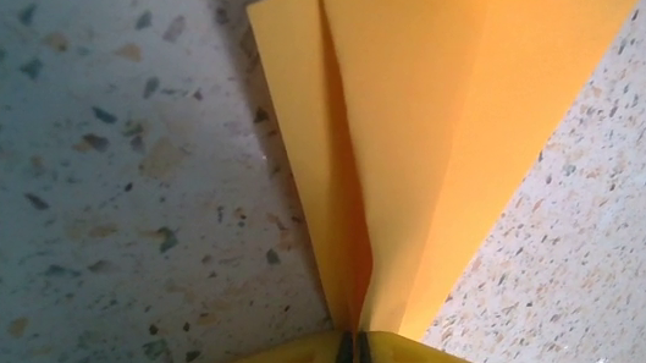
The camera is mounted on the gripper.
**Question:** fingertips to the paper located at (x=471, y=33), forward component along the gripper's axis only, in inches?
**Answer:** about 0.6in

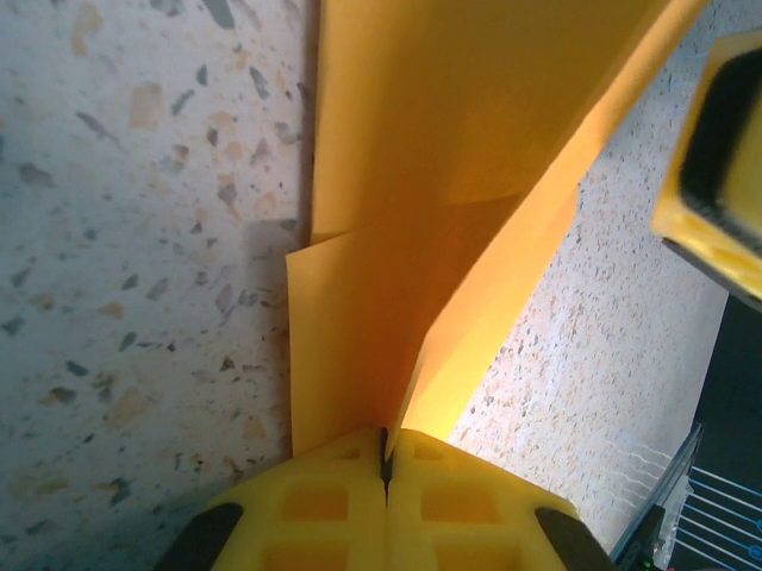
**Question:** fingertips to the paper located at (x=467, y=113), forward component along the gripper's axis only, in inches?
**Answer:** about 0.8in

